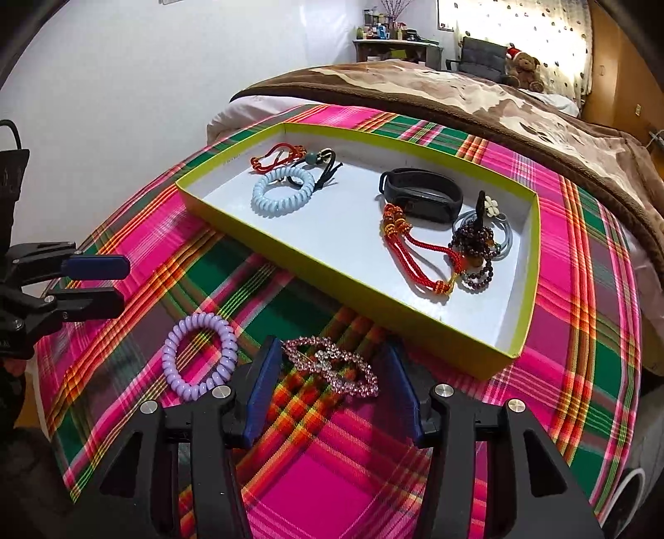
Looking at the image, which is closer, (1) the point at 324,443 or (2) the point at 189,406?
(2) the point at 189,406

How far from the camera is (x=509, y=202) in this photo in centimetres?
16.1

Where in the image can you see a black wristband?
(422, 195)

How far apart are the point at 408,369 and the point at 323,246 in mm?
102

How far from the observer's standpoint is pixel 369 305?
0.119m

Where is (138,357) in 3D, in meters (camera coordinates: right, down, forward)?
(-0.127, 0.052, 0.128)

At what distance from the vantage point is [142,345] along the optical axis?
133mm

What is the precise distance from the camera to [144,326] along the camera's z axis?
142 mm

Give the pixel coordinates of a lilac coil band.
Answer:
(200,356)

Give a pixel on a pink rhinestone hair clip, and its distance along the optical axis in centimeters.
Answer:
(332, 367), 11.6 centimeters

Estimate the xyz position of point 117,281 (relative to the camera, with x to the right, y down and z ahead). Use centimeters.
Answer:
(-19.4, 0.3, 17.3)

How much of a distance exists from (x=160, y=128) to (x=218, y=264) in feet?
4.617

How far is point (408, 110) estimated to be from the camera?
1.379ft

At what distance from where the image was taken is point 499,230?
0.164m

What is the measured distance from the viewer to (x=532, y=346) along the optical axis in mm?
109

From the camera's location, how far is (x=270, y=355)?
0.102 m

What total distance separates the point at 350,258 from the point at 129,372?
167 millimetres

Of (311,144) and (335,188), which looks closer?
(335,188)

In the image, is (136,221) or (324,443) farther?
(136,221)

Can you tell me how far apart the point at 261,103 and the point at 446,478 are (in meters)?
0.779
